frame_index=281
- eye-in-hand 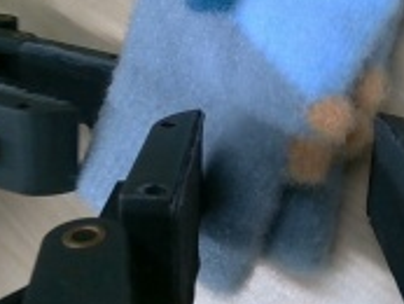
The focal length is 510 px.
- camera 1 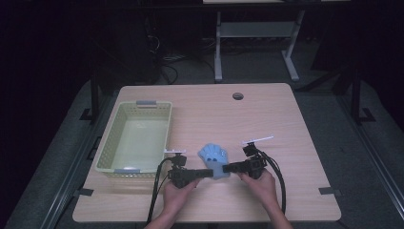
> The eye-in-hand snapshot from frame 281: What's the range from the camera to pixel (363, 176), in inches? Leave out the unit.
4.5
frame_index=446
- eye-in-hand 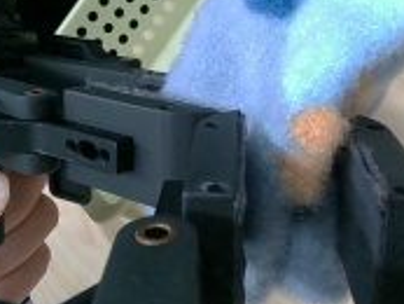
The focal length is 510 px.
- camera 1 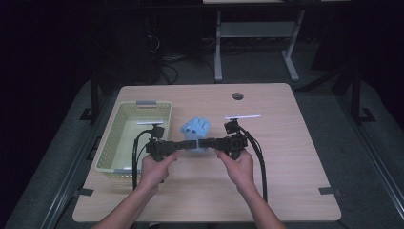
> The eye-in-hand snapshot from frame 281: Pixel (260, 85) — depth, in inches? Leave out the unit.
4.6
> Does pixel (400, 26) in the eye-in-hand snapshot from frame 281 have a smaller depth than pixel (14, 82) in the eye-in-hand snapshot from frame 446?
yes
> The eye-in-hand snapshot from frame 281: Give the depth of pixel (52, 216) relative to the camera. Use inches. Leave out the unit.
7.3
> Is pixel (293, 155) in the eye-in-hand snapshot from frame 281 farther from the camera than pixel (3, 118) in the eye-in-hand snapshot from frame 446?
no
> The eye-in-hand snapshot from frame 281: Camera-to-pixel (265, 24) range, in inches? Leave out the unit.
4.7
